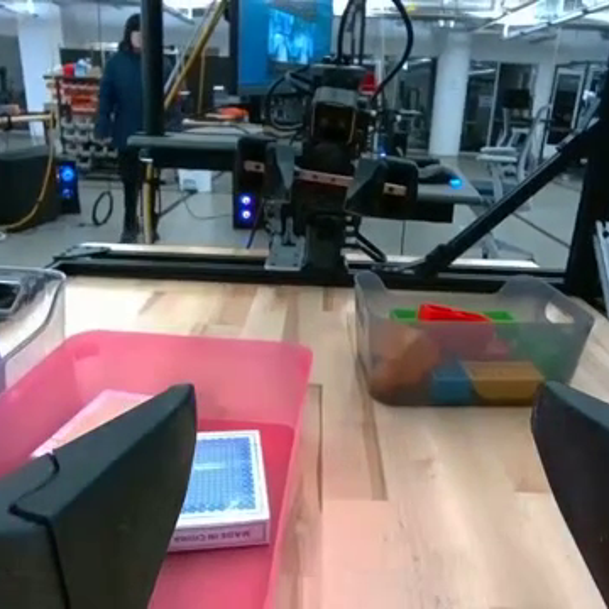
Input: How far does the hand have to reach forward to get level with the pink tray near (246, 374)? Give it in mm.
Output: Around 287 mm to go.
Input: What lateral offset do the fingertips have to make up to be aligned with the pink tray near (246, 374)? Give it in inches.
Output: Close to 2.7 in to the left.
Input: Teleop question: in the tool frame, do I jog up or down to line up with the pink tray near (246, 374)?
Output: Shift down.
